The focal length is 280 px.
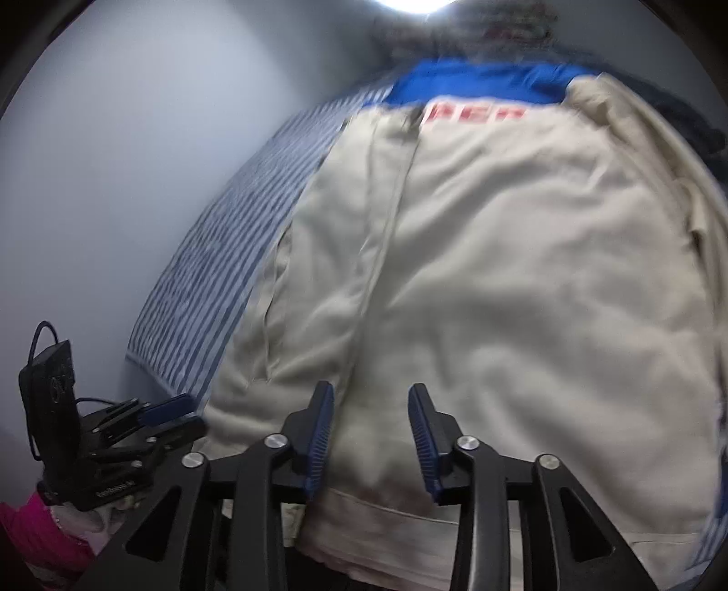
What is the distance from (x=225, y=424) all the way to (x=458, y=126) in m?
0.44

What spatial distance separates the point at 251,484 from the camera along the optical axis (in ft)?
0.20

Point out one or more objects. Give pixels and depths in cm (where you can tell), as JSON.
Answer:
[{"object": "white wall", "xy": [136, 159]}, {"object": "jacket", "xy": [500, 282], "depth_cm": 18.5}]

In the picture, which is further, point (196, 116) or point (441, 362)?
point (196, 116)

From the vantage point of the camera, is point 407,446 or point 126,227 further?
point 126,227

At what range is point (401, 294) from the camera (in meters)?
0.21

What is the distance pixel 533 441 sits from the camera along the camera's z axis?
0.12 m

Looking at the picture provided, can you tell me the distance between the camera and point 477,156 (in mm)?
266

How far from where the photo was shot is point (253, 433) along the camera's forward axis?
0.17 meters

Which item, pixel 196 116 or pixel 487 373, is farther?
pixel 196 116

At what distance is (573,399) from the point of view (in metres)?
0.12

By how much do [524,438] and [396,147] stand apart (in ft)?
1.00

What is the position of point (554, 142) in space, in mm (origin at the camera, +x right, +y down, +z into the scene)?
(235, -201, 234)

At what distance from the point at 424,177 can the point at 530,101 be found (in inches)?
10.48

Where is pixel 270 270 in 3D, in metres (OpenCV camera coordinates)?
(-0.084, -0.034, 0.250)

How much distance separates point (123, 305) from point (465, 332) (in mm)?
668

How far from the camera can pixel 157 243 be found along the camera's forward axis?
20.13 inches

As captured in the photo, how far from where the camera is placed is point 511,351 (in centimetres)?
15.5
